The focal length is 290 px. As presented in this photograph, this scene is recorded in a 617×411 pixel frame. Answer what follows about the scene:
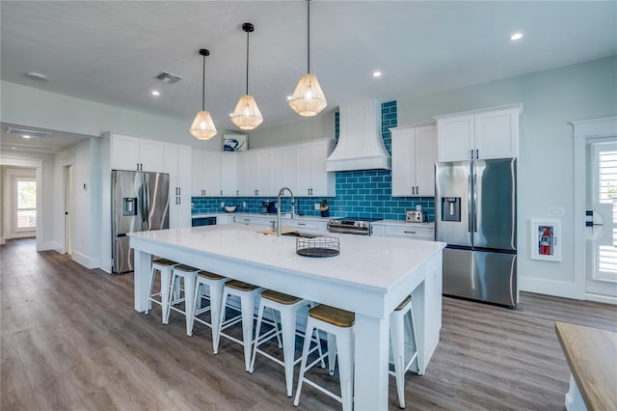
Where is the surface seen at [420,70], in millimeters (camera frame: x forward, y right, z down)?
(3602, 1404, -1681)

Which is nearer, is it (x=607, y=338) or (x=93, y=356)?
(x=607, y=338)

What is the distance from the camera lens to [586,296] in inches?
137

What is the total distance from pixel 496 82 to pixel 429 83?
2.81 ft

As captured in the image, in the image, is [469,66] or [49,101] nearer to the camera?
[469,66]

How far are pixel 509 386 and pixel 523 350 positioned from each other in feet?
1.97

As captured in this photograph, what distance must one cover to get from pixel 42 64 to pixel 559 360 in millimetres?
5887

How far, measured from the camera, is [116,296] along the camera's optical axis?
3689 mm

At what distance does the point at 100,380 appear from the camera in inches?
79.6

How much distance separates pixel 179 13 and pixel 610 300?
5.47 metres

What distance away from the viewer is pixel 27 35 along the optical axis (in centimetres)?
278

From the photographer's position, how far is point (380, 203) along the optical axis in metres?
4.86

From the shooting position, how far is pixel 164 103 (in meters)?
4.79

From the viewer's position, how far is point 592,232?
353 centimetres

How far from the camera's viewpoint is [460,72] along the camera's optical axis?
12.0 ft

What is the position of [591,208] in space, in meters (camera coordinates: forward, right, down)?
(3.54, 3.47, 0.04)

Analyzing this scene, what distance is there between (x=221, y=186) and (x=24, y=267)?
3.77 meters

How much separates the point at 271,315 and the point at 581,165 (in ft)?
13.2

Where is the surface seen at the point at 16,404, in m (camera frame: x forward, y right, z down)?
(1.80, -1.82, 1.24)

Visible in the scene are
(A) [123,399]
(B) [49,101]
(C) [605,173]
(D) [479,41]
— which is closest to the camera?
(A) [123,399]

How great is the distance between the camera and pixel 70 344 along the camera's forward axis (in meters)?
2.50

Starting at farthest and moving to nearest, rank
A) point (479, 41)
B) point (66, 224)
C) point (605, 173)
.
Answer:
point (66, 224), point (605, 173), point (479, 41)

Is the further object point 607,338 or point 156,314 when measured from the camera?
point 156,314
